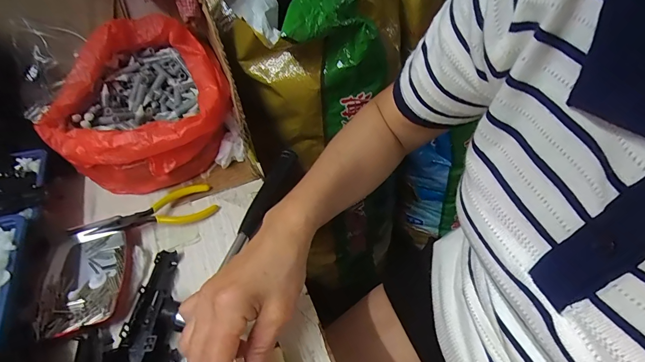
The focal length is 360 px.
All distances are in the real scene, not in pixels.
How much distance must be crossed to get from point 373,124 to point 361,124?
0.039 ft

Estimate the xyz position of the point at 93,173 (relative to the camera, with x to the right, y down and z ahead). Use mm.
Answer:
(-261, -9, 405)

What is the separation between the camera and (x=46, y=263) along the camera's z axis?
365mm

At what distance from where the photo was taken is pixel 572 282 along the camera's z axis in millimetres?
198

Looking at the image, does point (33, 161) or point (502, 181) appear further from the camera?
point (33, 161)

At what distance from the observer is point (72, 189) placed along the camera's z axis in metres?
0.459

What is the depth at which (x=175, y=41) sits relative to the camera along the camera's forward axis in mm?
491

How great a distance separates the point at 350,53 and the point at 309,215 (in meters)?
0.254

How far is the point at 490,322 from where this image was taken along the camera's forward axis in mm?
295

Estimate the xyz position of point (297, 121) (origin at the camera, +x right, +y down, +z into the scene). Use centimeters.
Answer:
(-3.7, -8.6, 51.3)

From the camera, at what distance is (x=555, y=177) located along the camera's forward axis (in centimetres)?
21.1

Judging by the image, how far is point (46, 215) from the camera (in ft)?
1.331

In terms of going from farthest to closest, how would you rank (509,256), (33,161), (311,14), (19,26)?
(19,26)
(33,161)
(311,14)
(509,256)

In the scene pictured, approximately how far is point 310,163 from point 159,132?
0.833ft

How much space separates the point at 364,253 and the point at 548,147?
66.8 centimetres

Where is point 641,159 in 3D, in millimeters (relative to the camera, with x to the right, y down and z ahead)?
(153, -10, 170)

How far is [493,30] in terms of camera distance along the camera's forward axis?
0.735ft

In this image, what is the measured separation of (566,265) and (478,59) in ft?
0.468

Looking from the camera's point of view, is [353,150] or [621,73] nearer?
[621,73]

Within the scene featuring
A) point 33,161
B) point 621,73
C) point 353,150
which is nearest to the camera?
point 621,73

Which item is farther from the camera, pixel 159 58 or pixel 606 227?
pixel 159 58

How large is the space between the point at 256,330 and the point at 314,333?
82 millimetres

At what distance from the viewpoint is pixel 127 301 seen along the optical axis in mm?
330
